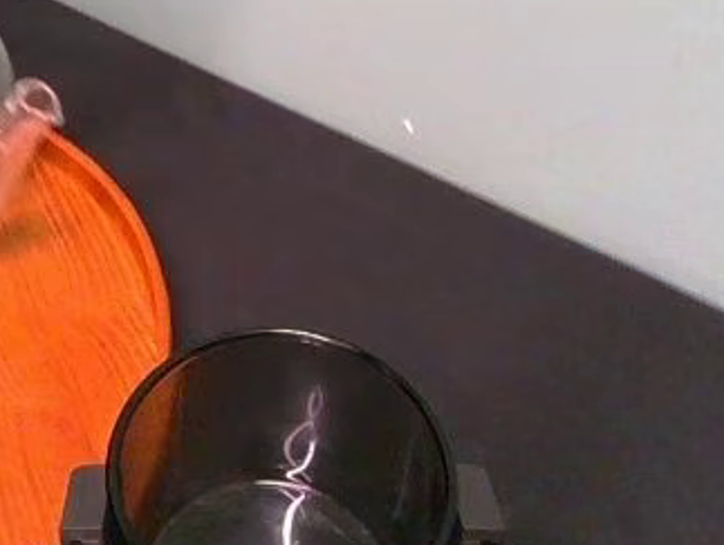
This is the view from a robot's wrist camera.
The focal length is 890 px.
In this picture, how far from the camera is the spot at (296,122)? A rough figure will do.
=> 44 centimeters
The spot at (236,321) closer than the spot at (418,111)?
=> Yes
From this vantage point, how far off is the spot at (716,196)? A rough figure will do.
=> 37 centimeters
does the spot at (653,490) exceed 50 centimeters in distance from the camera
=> No
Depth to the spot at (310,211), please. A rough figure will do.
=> 39 centimeters
